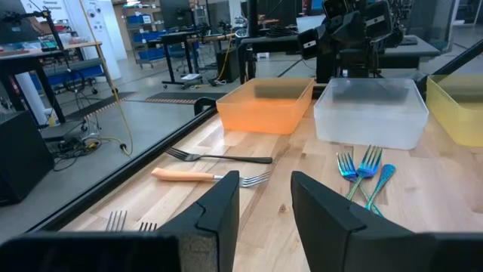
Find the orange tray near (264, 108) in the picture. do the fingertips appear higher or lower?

The fingertips are lower in the picture.

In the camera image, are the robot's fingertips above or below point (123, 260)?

The robot's fingertips appear above point (123, 260) in the camera image.

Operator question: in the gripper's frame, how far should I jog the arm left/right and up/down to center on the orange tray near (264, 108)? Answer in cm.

Aligning the claw with the orange tray near (264, 108) in the end effector's frame takes 3.2 centimetres to the right and 6.1 centimetres down.

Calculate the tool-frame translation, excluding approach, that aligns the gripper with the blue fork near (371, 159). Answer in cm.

Aligning the claw with the blue fork near (371, 159) in the gripper frame takes 20.1 centimetres to the right and 11.6 centimetres down.

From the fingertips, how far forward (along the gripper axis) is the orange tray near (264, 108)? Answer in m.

Along where the gripper points, the separation between its tips and the orange tray near (264, 108) is 0.405 metres.

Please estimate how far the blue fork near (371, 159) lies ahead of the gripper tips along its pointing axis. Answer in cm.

Depth-wise, along the approach, the blue fork near (371, 159) lies in front of the fingers by 27.2 centimetres.

